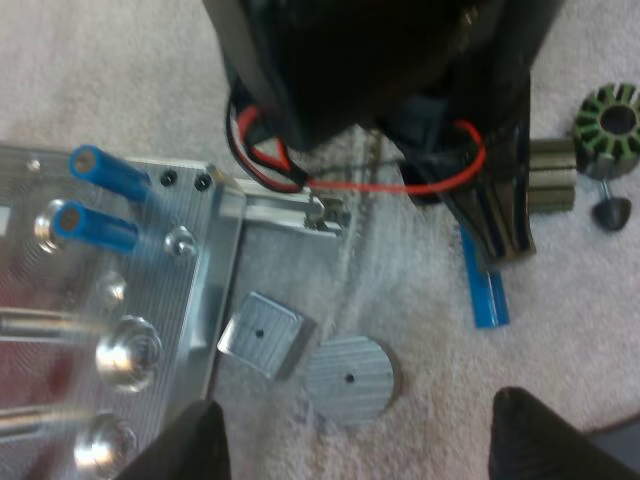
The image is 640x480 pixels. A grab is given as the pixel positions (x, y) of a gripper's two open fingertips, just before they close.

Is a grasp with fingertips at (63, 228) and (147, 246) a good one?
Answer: Yes

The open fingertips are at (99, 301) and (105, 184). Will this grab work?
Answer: No

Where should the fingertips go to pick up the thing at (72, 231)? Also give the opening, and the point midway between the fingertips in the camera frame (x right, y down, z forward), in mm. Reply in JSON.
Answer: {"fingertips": [[84, 257], [135, 219]], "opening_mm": 36, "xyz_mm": [-121, -7, 333]}

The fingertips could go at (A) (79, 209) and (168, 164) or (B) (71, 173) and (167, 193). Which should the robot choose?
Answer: B

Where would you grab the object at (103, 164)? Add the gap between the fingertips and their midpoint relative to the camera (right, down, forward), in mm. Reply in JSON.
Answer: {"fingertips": [[89, 141], [163, 199]], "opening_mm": 61, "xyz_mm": [-115, -45, 338]}

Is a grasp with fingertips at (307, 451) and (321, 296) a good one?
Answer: No

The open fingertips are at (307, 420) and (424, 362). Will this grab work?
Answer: Yes

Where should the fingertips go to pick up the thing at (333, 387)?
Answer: [[349, 319], [366, 440]]

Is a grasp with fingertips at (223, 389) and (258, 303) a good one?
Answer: No

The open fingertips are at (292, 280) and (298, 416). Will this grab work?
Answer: No

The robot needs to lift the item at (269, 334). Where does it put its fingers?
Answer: [[258, 393], [293, 278]]

